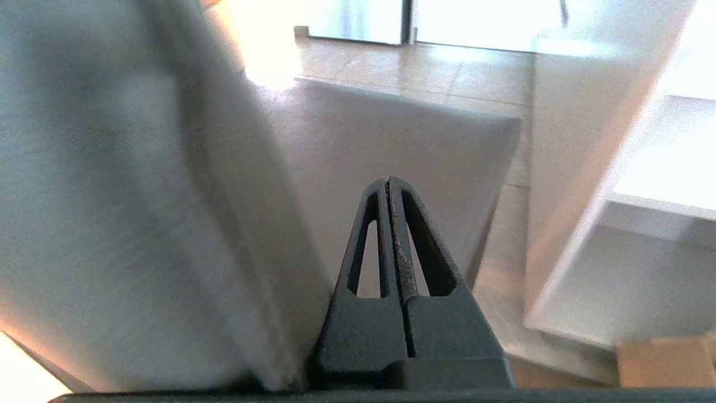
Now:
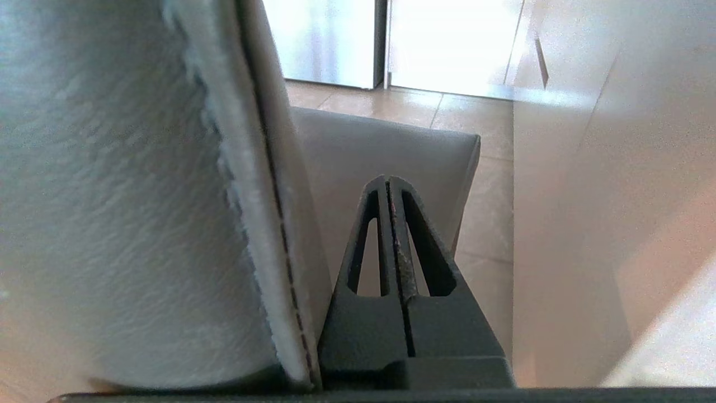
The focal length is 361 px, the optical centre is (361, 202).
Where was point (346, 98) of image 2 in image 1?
[374, 54]
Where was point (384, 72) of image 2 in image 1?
[410, 27]
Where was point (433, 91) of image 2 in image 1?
[458, 46]
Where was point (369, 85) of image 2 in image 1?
[396, 41]
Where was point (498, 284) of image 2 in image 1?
[517, 205]
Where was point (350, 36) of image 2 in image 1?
out of view
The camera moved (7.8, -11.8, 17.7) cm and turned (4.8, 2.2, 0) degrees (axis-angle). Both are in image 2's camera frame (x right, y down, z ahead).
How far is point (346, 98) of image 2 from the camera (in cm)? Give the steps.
In image 1: (374, 54)
Lens distortion: small
Corrected for the turn = (374, 54) rotated by (-4.8, -2.2, 0) degrees = (360, 88)
Disparity in x = 360 - 346 = 14 px
Pixels from centre = 360 - 361 = -1 px
Depth = (focal length * move right - pixels from centre * move ahead) / disparity = (361 * 7.8 - (-1) * 17.7) / 14 = (2815.8 - (-17.7)) / 14 = 2833.5 / 14 = 202.4 cm
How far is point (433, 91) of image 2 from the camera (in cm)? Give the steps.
In image 1: (458, 46)
Lens distortion: small
Corrected for the turn = (458, 46) rotated by (-4.8, -2.2, 0) degrees = (440, 82)
Disparity in y = 82 - 91 = -9 px, too small to triangulate
Depth by eye ≈ 201.7 cm
